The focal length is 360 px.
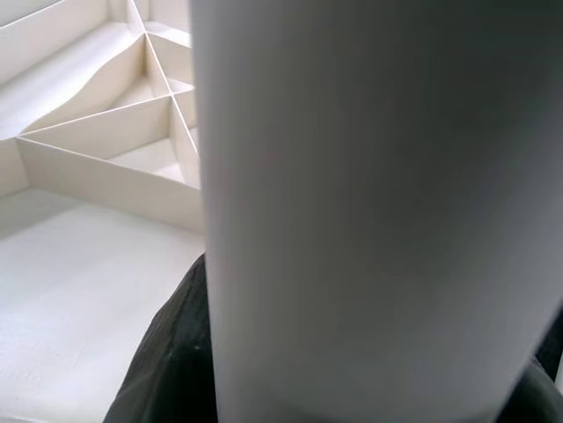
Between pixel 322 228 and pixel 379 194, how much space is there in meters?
0.010

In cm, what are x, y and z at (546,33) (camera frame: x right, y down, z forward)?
(3.4, -2.2, 4.5)

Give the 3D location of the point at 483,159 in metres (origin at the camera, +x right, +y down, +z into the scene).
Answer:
(0.028, -0.007, 0.050)

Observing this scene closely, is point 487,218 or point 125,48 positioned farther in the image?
point 125,48

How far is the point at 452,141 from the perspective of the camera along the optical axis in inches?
1.91

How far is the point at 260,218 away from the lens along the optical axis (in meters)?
0.061

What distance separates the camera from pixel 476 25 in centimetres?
4.5

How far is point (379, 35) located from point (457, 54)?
10mm

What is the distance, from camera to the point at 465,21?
1.78 inches

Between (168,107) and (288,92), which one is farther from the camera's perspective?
(168,107)

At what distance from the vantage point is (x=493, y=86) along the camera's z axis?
47mm

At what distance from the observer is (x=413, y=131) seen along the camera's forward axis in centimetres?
4.9

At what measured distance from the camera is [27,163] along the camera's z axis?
20.9cm

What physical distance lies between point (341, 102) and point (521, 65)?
2.4 cm

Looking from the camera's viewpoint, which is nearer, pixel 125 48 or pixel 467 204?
pixel 467 204

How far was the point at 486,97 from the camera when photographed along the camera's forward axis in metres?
0.047

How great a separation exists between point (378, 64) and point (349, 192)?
0.71 inches

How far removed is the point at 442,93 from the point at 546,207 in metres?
0.027

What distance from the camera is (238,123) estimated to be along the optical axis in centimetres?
8.5

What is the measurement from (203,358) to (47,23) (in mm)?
379

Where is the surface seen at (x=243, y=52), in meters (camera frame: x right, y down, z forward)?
(-0.009, -0.036, 0.083)
